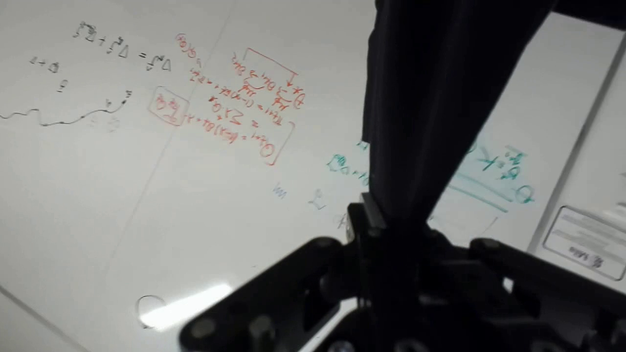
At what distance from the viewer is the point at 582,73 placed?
0.972 metres

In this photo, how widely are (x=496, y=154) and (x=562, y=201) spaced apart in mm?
197

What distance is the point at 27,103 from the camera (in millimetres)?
1544

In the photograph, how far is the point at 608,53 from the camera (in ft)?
3.154

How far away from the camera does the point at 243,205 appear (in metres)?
1.198

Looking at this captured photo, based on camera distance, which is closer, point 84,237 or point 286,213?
point 286,213

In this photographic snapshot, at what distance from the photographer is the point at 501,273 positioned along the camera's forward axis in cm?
11.3

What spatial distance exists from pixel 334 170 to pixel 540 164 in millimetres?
566

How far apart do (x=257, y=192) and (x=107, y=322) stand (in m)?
0.752

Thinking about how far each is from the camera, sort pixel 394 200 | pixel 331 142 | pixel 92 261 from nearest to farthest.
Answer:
pixel 394 200 → pixel 331 142 → pixel 92 261

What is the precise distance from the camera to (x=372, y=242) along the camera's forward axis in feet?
0.406

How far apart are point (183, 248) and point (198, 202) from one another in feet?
0.556

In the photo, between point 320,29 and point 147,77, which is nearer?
point 320,29

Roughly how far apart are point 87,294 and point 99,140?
59.3 centimetres

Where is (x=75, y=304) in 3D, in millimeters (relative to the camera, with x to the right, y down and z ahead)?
(-907, 485, 1370)

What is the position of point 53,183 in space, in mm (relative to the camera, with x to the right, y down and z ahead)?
(-1058, 25, 1465)

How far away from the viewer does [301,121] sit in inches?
46.11

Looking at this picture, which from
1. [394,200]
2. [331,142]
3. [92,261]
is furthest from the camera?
[92,261]

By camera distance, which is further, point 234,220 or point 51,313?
point 51,313

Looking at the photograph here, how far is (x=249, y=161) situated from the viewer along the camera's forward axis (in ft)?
3.967

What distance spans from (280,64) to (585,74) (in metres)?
0.885

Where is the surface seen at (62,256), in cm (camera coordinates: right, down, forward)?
(-98.4, 31.3, 141.3)

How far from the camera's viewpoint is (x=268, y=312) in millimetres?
91
